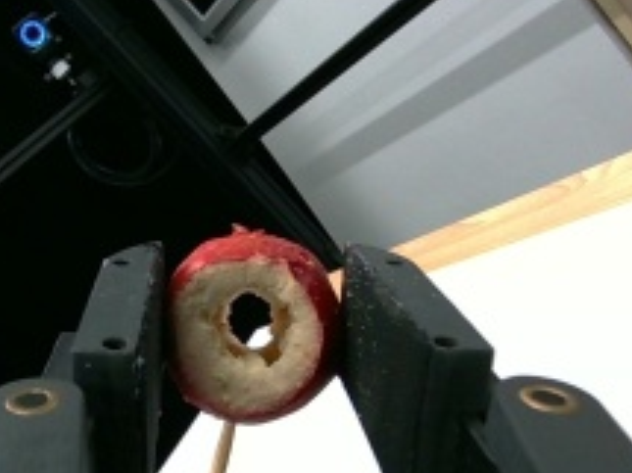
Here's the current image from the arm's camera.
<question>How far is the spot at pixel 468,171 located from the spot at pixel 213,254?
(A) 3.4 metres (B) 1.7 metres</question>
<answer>(B) 1.7 metres</answer>
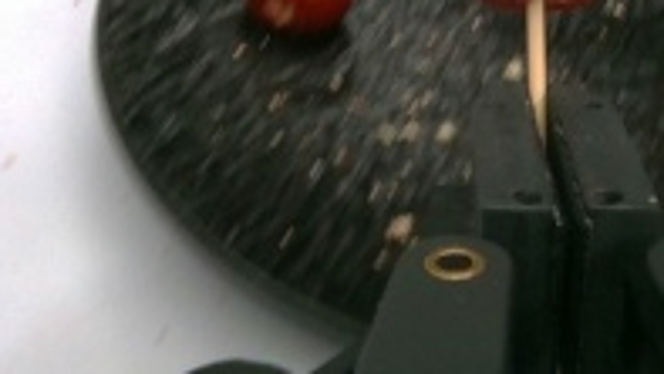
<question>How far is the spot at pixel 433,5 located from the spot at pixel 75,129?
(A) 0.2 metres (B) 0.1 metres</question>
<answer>(B) 0.1 metres</answer>
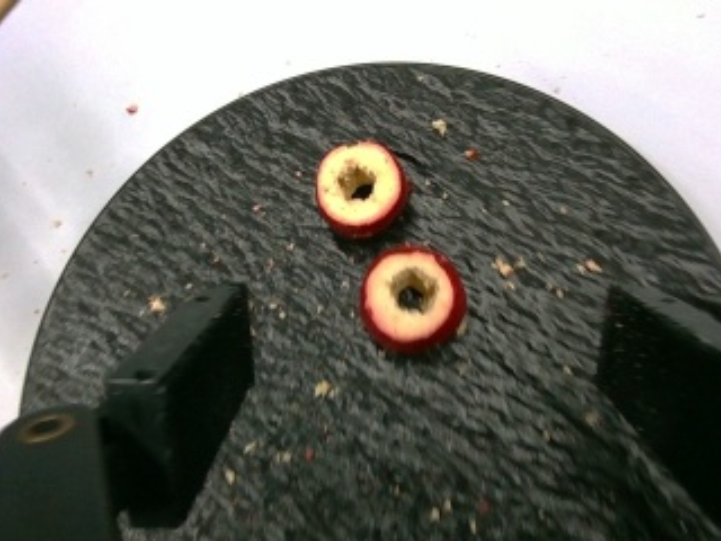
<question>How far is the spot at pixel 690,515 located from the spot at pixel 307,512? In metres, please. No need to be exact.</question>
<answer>0.1 metres</answer>
